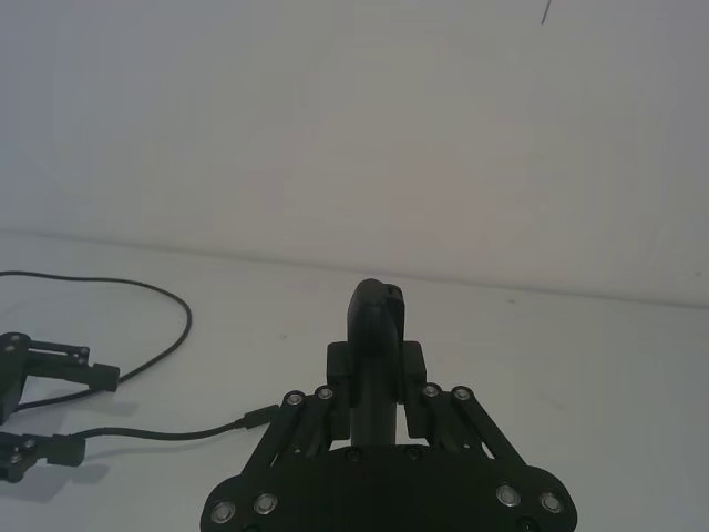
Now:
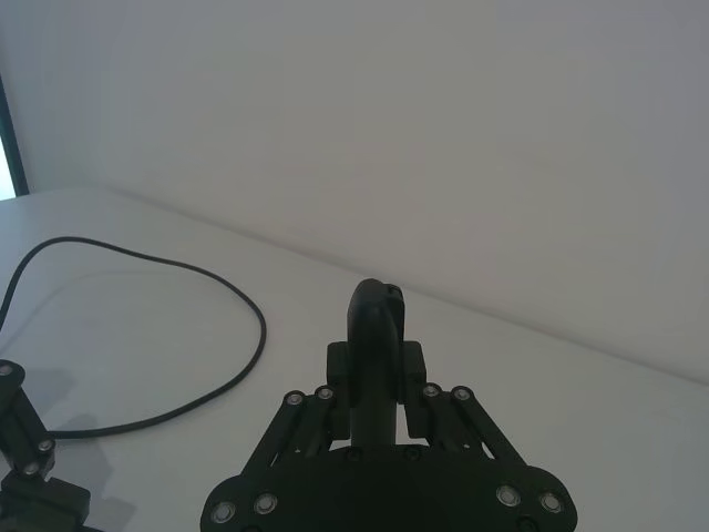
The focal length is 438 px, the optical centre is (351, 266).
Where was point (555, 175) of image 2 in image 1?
[376, 176]
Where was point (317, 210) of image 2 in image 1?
[214, 222]
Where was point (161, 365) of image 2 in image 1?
[114, 349]
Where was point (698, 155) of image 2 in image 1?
[452, 156]
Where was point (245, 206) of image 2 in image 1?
[152, 228]
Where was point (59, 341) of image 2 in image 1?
hidden
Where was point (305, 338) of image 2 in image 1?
[220, 313]
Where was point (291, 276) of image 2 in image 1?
[202, 274]
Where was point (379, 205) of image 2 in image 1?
[262, 212]
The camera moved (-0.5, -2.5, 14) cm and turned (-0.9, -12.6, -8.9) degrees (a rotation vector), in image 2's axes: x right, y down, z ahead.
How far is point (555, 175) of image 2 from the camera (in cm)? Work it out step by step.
Same point in image 1: (376, 176)
Lens distortion: small
Without the rotation = (376, 176) rotated by (0.9, 12.6, 8.9) degrees = (490, 178)
Disparity in x = 490 − 555 = -65 px
Pixels from centre = 490 − 351 = 139 px
Depth = (focal length × move right − pixels from centre × move ahead) / disparity = (438 × (-0.5) − 139 × 14) / (-65) = (-219 − 1946) / (-65) = -2165 / (-65) = 33.3 cm
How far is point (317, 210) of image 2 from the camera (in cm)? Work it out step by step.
Same point in image 1: (214, 222)
Lens distortion: small
Without the rotation = (214, 222) rotated by (0.9, 12.6, 8.9) degrees = (322, 204)
Disparity in y = 204 − 210 = -6 px, too small to triangulate
Depth by eye ≈ 44.5 cm
